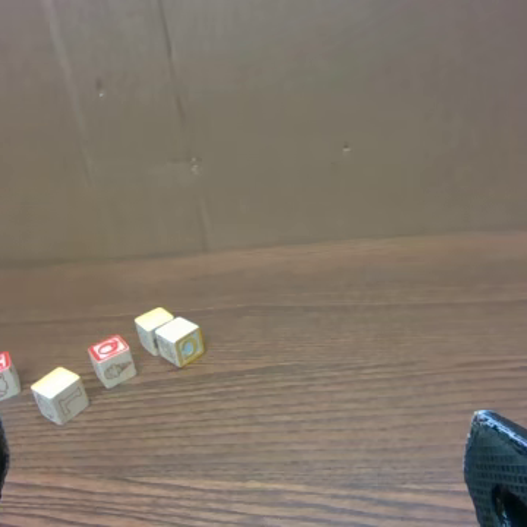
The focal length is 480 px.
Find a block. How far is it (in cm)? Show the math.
Position in the image: (59, 394)
Opposite edges: (46, 375), (74, 414)
Span in the image = √((74 − 46)² + (414 − 375)²) = 48 px
True span ≈ 4.0 cm
Distance from the camera = focal length × true span ÷ span in the image = 480 × 4.0 ÷ 48 = 40.0 cm
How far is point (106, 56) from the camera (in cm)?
57.2
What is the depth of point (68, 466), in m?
0.341
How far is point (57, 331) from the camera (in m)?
0.523
